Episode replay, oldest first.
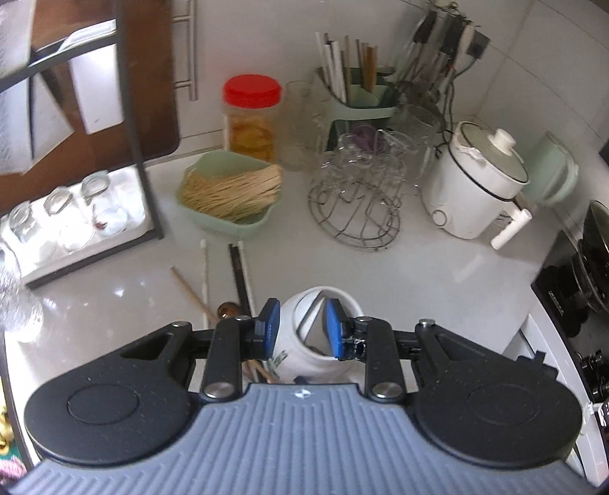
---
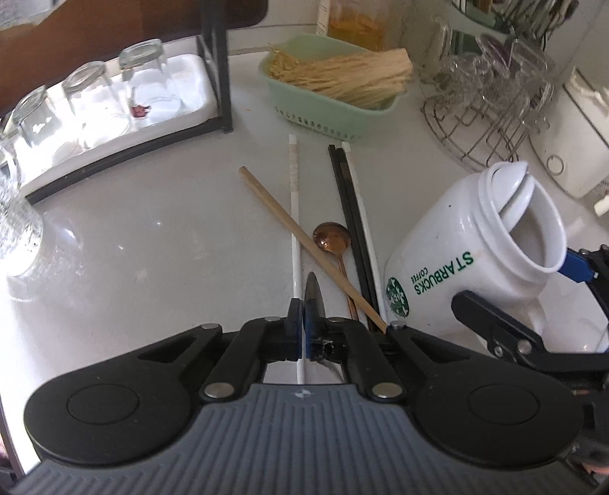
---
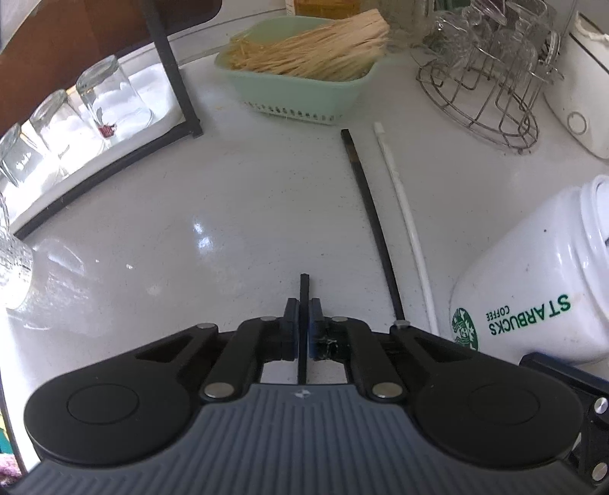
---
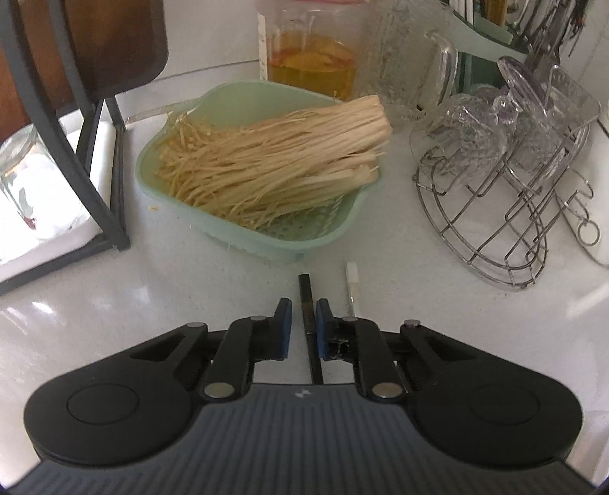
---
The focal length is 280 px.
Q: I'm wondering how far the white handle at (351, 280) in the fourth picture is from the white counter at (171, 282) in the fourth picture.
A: ~0.121 m
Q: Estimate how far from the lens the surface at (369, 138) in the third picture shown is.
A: ~0.237 m
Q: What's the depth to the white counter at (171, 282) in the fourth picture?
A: ~0.177 m
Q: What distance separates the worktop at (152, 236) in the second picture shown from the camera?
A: ~0.213 m
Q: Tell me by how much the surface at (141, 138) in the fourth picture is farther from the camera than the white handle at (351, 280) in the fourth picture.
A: ~0.064 m
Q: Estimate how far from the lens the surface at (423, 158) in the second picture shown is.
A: ~0.291 m
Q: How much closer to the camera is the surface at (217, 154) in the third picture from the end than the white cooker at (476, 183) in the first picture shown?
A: 0.159 m
